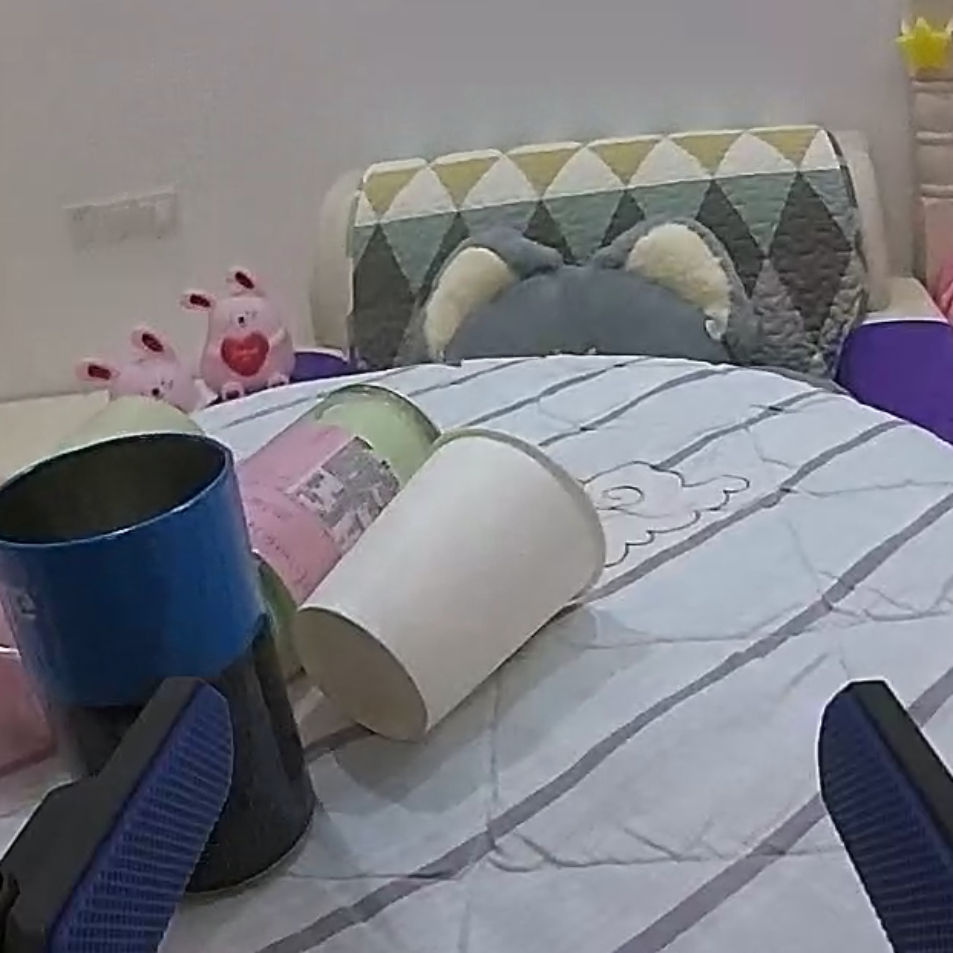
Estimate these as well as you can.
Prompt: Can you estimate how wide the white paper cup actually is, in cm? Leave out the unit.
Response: 5.8

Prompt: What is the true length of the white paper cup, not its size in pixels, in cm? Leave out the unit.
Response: 10.2

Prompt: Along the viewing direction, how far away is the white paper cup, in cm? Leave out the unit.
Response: 26.9

